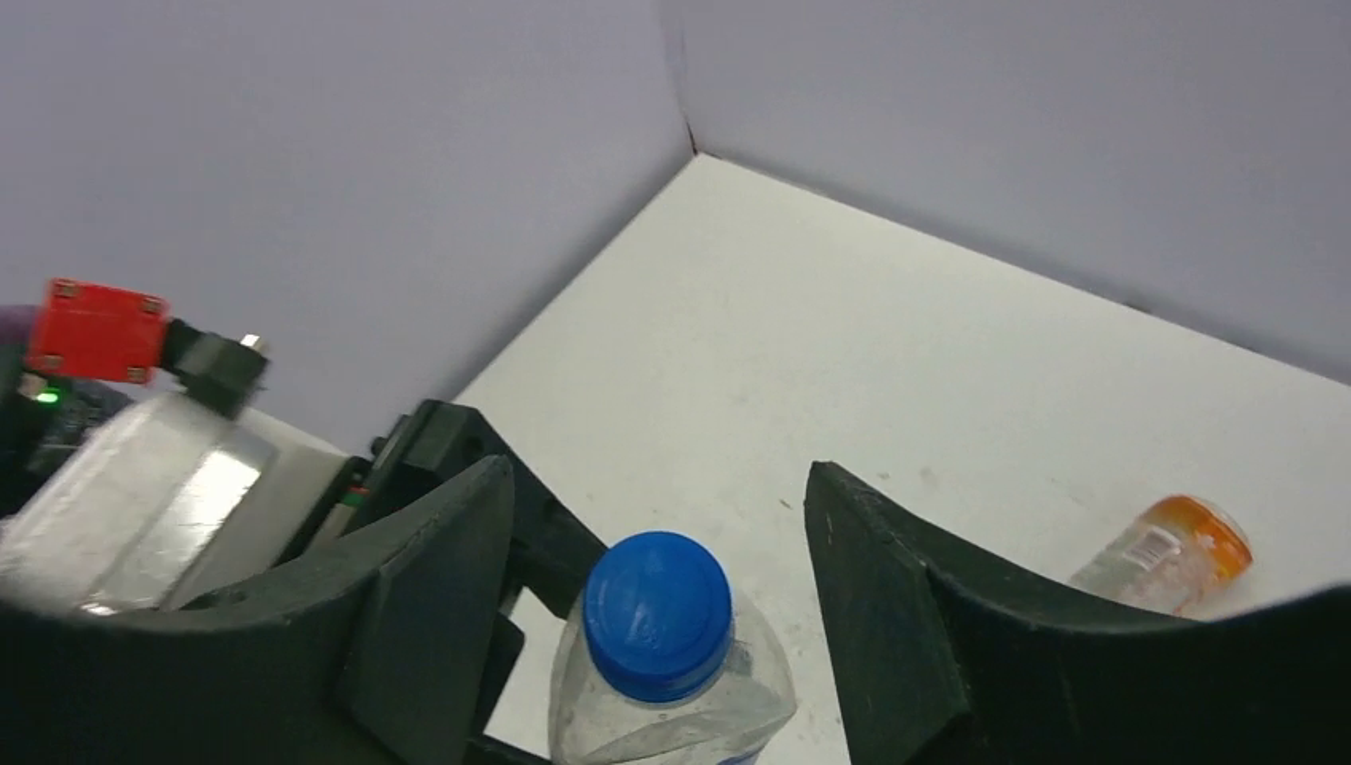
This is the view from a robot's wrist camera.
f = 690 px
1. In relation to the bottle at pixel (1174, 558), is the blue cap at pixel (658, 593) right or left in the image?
left
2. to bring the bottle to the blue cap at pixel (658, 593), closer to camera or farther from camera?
closer
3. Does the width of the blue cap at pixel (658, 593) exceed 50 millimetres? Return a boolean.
false
